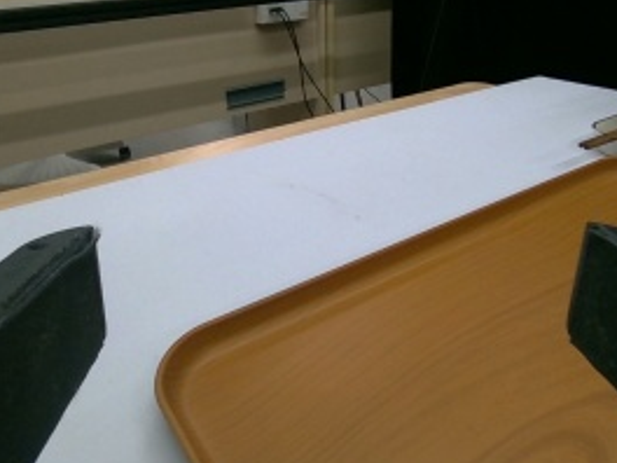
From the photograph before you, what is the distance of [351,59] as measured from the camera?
5.481 feet

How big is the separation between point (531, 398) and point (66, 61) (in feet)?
4.335

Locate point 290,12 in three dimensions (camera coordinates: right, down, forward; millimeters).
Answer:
(-54, -647, 1474)

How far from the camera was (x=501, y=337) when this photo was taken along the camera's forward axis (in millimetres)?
230

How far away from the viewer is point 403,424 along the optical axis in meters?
0.190

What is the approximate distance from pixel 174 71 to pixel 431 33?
70.7 cm

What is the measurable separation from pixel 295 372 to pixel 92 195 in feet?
0.819

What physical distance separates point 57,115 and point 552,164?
4.020 ft

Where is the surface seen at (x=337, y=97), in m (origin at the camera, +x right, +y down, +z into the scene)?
(0.096, -0.455, 1.706)

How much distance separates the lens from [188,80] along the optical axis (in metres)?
1.414

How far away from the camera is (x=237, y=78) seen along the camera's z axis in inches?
58.89

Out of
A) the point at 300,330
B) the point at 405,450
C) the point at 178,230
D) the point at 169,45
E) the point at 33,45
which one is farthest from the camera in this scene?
the point at 169,45

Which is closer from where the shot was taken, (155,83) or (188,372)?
(188,372)

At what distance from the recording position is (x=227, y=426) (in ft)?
0.624

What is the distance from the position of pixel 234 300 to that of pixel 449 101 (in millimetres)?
417

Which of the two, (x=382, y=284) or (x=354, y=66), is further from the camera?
(x=354, y=66)

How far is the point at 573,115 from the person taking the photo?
0.520 metres

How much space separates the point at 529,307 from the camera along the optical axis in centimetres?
24.8

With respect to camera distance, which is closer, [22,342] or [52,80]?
[22,342]

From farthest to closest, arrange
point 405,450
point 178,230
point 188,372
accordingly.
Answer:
1. point 178,230
2. point 188,372
3. point 405,450

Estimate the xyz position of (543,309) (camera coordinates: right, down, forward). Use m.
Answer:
(0.110, 0.037, 0.246)

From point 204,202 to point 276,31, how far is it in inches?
49.75

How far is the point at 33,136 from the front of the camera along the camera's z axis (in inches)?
49.36
